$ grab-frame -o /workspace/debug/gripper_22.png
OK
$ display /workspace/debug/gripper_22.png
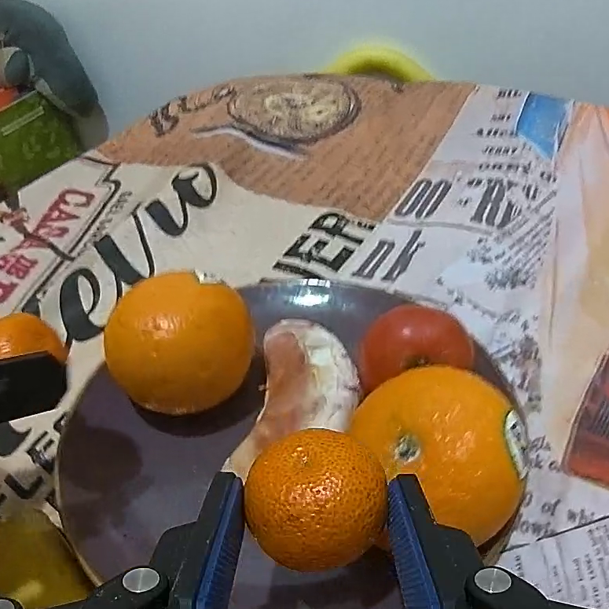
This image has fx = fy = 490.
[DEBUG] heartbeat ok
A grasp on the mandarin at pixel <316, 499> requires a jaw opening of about 0.033 m.
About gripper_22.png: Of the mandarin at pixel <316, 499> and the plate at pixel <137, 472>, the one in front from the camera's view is the mandarin.
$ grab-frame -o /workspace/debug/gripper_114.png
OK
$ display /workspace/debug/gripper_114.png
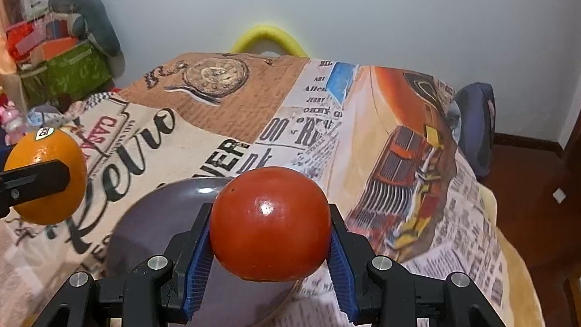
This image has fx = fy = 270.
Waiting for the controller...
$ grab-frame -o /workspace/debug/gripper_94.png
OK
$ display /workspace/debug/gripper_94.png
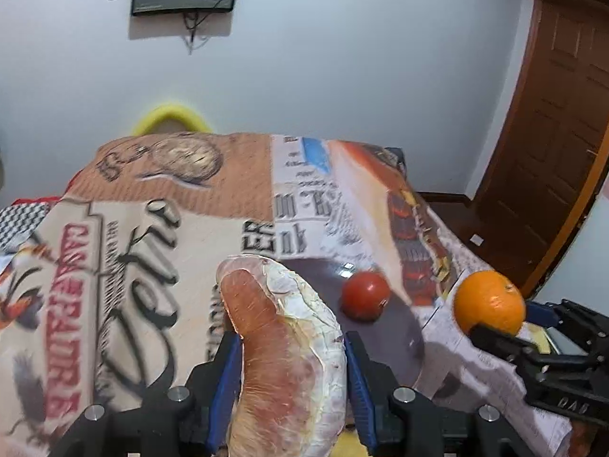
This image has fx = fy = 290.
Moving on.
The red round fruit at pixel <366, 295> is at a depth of 0.274 m.
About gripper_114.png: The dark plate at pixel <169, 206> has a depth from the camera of 0.286 m.
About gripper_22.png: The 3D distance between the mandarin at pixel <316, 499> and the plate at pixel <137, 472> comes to 0.117 m.
